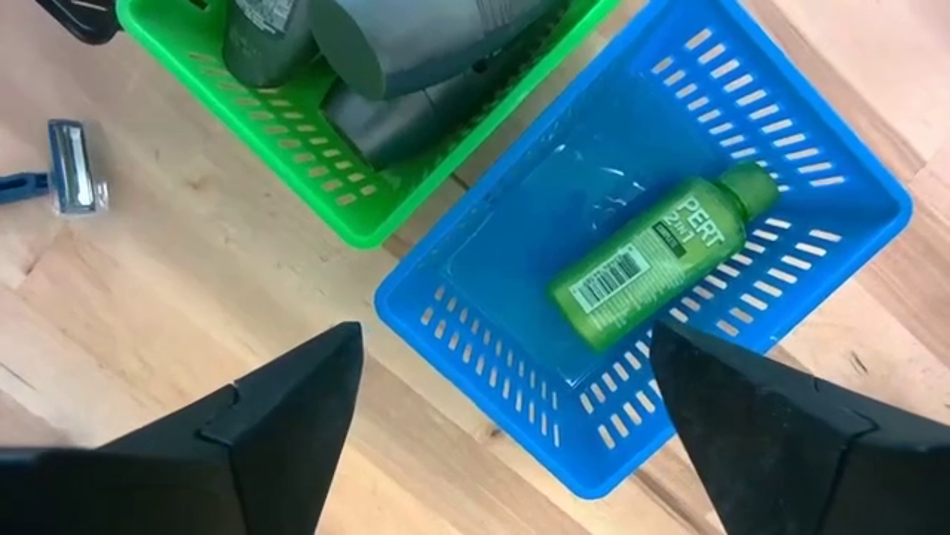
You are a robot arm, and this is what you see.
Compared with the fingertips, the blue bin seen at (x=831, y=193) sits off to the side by 11.8 cm to the right.
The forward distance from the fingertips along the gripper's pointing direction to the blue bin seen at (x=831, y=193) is 7.5 cm.
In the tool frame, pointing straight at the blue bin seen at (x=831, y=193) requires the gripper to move up.
